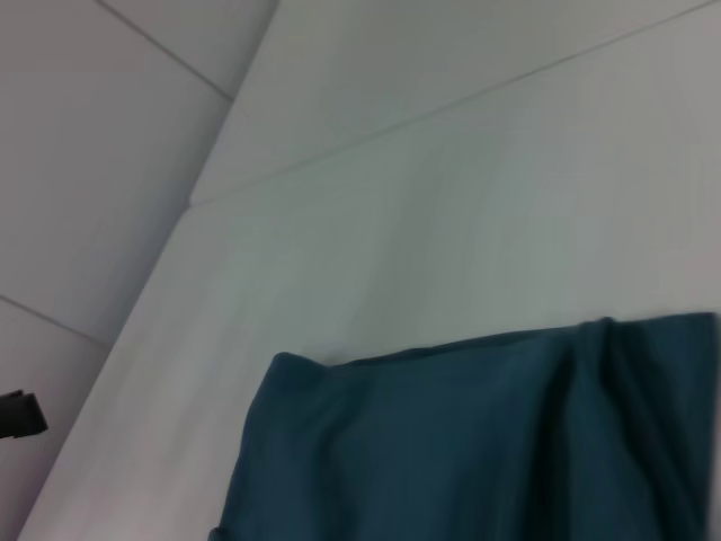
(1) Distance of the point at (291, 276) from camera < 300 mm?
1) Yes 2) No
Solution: 2) No
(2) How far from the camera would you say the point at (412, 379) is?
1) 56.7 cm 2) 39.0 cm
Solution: 2) 39.0 cm
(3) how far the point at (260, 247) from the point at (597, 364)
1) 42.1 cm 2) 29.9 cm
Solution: 1) 42.1 cm
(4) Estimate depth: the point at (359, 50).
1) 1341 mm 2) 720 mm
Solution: 2) 720 mm
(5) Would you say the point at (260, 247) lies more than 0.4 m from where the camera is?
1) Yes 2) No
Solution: 1) Yes
